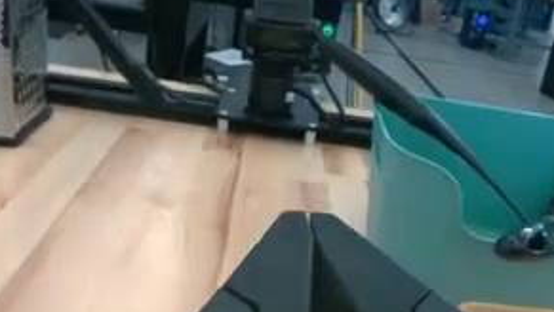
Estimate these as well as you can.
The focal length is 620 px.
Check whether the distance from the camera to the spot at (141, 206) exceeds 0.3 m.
yep
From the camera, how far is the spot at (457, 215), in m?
about 0.396 m
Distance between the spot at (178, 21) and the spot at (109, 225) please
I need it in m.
about 0.792 m
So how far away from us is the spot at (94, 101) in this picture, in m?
about 0.760 m
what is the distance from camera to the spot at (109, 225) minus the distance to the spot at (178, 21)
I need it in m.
about -0.720 m
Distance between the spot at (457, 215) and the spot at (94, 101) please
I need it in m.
about 0.512 m
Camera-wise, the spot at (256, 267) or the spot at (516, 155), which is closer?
the spot at (256, 267)
